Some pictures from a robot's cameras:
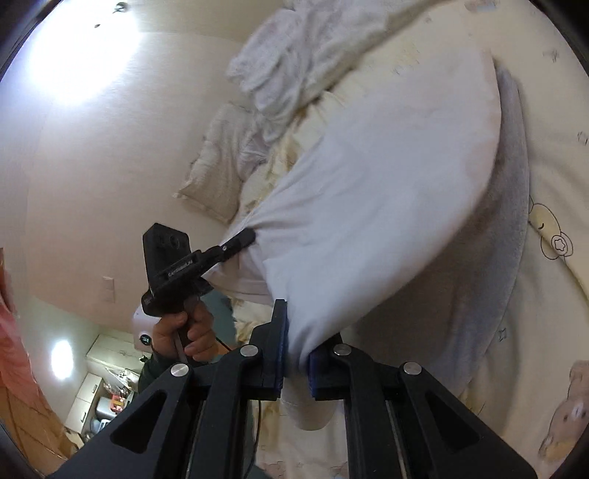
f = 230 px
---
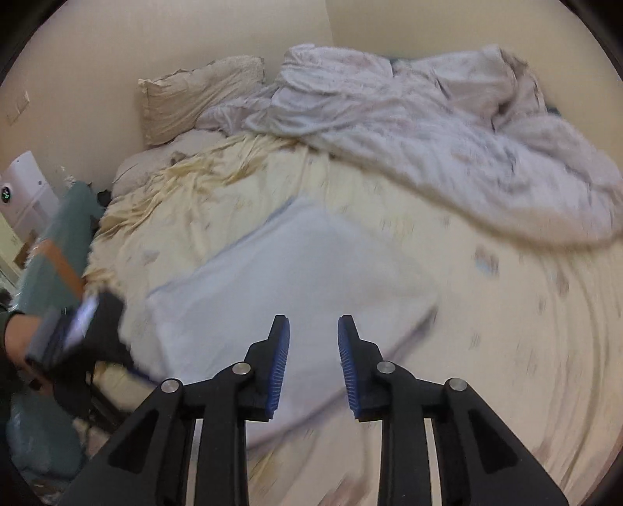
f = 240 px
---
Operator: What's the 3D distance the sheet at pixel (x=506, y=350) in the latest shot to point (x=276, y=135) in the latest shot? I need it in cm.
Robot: 79.1 cm
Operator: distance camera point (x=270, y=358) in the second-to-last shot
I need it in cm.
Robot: 8.0 cm
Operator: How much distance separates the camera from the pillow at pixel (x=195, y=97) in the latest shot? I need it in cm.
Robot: 79.8 cm
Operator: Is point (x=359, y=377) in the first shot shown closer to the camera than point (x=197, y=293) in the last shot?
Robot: Yes
